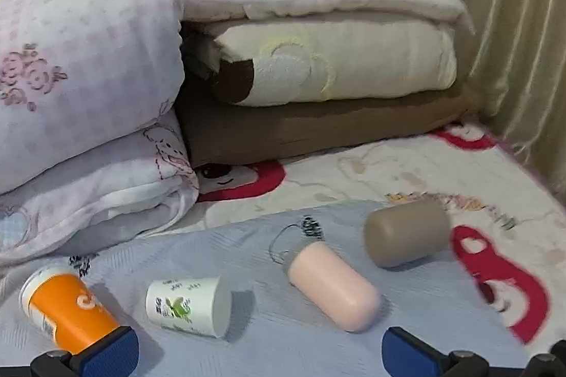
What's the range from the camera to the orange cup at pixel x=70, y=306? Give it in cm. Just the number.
36.2
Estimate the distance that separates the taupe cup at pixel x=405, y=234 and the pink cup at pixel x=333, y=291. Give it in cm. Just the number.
12.6
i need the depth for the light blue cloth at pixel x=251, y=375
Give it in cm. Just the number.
38.7
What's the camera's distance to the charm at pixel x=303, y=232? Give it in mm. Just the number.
534
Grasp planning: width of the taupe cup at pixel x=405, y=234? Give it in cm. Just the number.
7.8
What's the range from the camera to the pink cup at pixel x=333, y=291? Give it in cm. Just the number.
40.5
